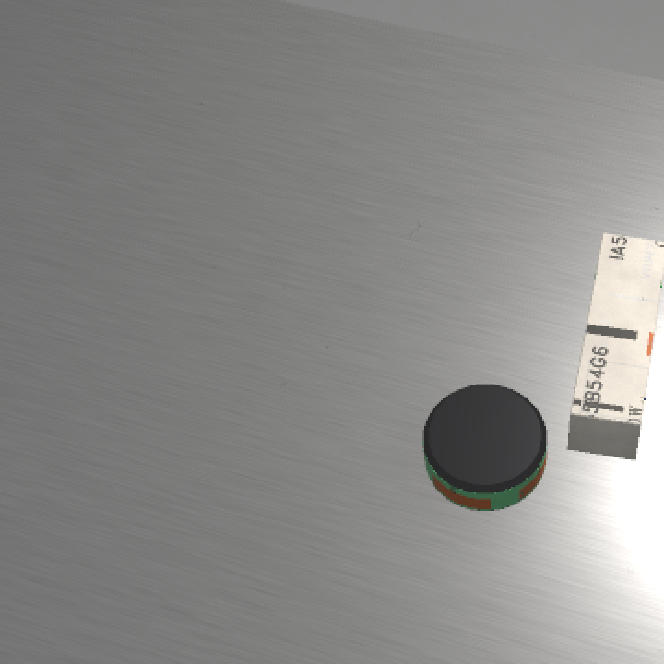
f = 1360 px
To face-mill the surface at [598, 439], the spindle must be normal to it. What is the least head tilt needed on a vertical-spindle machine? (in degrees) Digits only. 90
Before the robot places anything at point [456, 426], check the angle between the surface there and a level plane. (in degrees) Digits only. 0
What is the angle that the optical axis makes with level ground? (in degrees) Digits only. 56
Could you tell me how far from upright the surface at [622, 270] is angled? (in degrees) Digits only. 90
